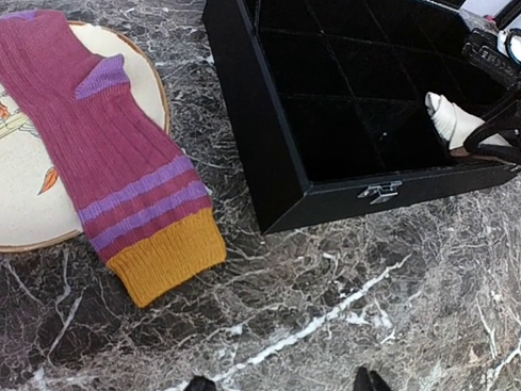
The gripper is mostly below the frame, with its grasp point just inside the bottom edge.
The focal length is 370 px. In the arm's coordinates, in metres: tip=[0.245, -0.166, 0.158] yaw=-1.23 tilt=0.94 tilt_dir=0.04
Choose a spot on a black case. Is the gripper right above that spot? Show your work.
Black case: pixel (327, 72)
Spot straight below the gripper: (195, 373)
Gap right in the picture ≈ 0.087 m
Gap up in the picture ≈ 0.243 m
Picture right, in the arm's axes = (cos(yaw), sin(yaw)) = (cos(-1.23), sin(-1.23)) = (0.334, -0.942)
Picture up, in the arm's axes = (-sin(yaw), cos(yaw)) = (0.942, 0.334)
Move = gap right × picture right + gap up × picture up = 0.087 × (0.334, -0.942) + 0.243 × (0.942, 0.334) = (0.258, -0.001) m
Target = tip + move = (0.245, -0.166) + (0.258, -0.001) = (0.503, -0.167) m
Length of the move = √(0.258² + (-0.001)²) = 0.258 m
Lined up (within 0.02 m)? 0.258 ≥ 0.02, so no
